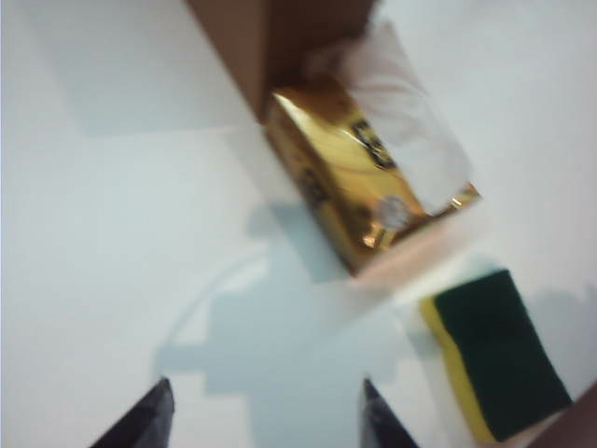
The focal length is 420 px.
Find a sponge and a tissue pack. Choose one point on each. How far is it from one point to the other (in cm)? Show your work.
Sponge: at (506, 385), depth ~ 29.6 cm
Tissue pack: at (359, 196), depth ~ 28.3 cm
Offset in the image plane ~ 16.7 cm
Depth offset = 29.6 - 28.3 = 1.3 cm
Total distance = sqrt(offset in the image plane**2 + depth offset**2) = sqrt(16.7**2 + 1.3**2) = 16.8 cm
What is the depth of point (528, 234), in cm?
37.2
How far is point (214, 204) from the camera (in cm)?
32.2
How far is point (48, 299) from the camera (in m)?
0.280
